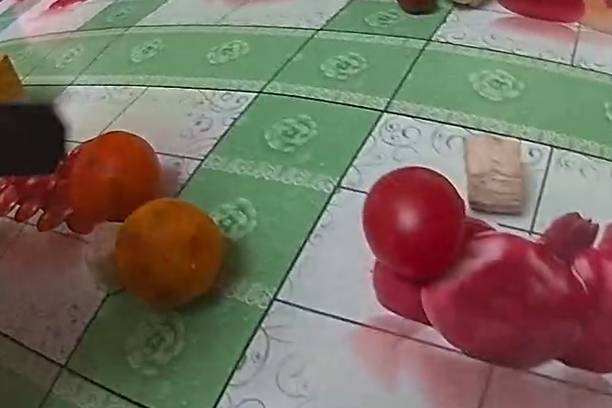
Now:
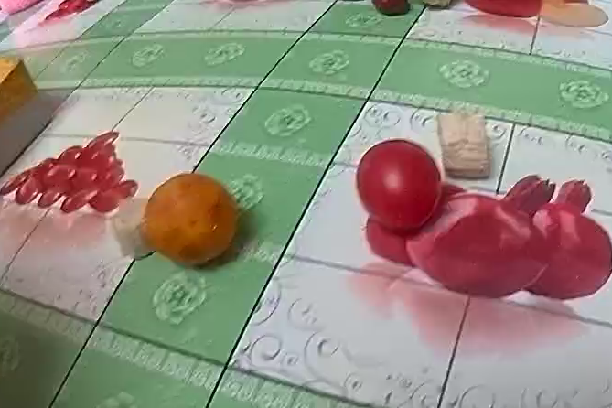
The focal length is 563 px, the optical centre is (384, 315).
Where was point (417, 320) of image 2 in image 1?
[428, 392]
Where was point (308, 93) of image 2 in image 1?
[317, 101]
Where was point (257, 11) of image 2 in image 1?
[269, 5]
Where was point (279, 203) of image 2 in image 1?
[274, 234]
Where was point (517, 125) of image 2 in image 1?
[555, 150]
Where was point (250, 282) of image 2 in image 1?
[234, 331]
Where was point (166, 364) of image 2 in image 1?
out of view
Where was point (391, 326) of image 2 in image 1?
[397, 398]
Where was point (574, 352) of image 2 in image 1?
out of view
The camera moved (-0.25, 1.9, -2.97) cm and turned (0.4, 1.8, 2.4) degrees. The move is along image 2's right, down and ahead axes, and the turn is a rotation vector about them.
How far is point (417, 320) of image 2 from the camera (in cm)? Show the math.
Match in image 1: (428, 392)
Lens distortion: small
Without the rotation = (428, 392) rotated by (-0.4, -1.8, -2.4) degrees = (414, 394)
Shift in y = 394 − 320 = 74 px
Pixels from centre = 394 − 315 = 79 px
Depth = (focal length × move down − pixels from centre × move ahead) ÷ shift = (563 × 1.9 − 79 × (-2.97)) ÷ 74 = (1069.7 − (-234.63)) ÷ 74 = 1304.33 ÷ 74 = 17.6 cm
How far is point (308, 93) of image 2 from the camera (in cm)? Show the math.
Match in image 1: (317, 101)
Lens distortion: too large to triangulate
Depth ≈ 24.6 cm
